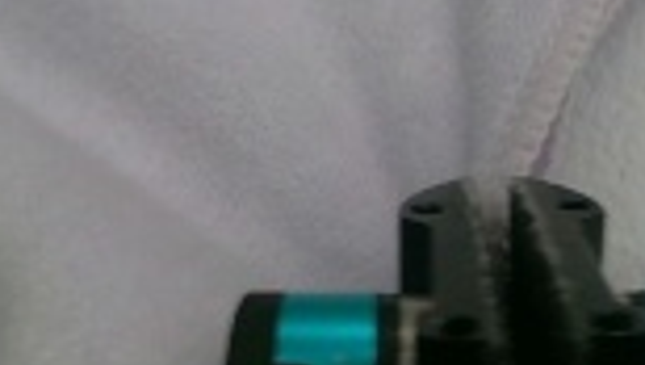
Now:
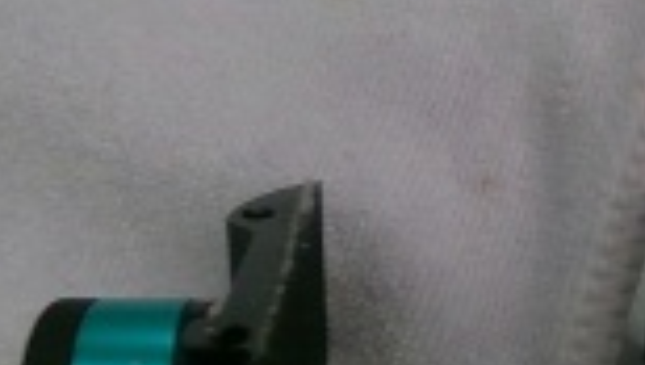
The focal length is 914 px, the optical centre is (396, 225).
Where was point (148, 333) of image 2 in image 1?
on the gripper
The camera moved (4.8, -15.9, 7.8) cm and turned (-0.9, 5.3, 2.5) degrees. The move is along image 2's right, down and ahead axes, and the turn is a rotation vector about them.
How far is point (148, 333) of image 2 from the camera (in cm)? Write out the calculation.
Match in image 1: it moves with the camera, so can't triangulate
Depth ~ 7.8 cm
